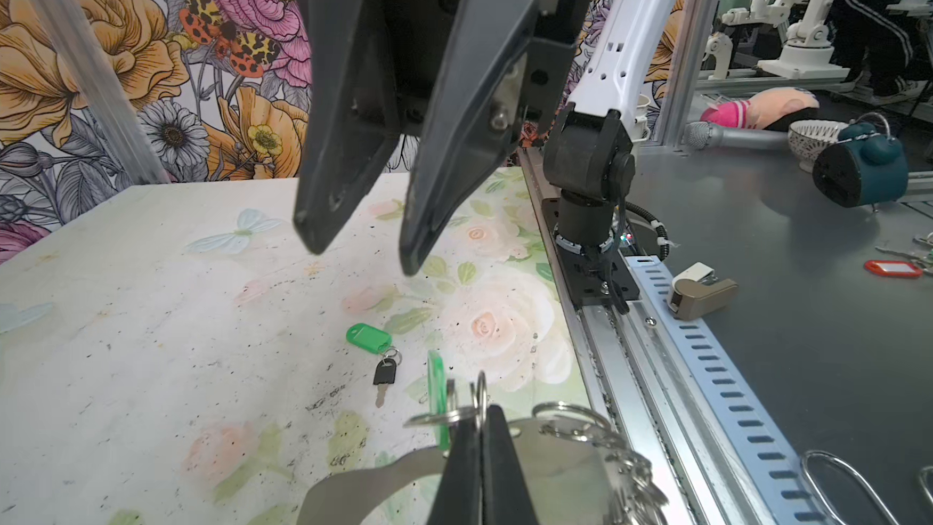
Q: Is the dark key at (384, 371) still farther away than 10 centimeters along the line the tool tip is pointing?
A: yes
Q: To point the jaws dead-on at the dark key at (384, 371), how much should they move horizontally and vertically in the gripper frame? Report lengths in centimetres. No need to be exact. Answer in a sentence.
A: To center the dark key at (384, 371) on the tool axis, the gripper moves 9 centimeters to the left and 16 centimeters down.
